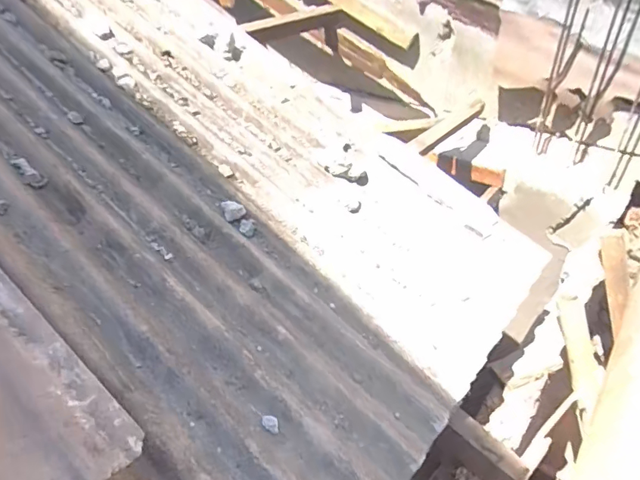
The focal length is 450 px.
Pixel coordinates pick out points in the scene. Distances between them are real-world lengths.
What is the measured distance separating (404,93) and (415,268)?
1.052m

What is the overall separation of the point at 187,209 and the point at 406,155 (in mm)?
576

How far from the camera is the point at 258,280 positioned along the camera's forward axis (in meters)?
0.780

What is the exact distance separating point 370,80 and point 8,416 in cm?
163.0

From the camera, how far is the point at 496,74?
61.70 inches

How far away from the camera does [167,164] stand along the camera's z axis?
0.905m

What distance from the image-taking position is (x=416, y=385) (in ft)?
2.375

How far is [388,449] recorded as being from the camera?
628 mm

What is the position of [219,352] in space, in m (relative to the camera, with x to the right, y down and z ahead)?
(-0.150, 0.169, 0.669)

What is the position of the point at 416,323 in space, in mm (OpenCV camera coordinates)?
(176, 153, 816)

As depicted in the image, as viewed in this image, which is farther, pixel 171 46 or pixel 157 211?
pixel 171 46

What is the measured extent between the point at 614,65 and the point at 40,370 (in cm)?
155.9

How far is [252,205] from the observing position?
0.881 meters

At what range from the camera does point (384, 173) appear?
106.8 cm

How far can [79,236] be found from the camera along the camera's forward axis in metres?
0.756

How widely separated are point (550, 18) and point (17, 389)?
1.609 meters

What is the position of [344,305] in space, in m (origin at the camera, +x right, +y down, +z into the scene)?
(0.044, 0.115, 0.789)

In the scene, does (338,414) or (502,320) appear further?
(502,320)

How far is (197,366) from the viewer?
0.660 m

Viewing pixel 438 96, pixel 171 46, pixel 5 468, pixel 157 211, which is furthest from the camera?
pixel 438 96

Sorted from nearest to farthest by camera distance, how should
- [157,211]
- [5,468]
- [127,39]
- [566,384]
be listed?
1. [5,468]
2. [157,211]
3. [566,384]
4. [127,39]

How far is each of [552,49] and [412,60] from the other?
53.7cm

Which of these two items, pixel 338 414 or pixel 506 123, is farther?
pixel 506 123
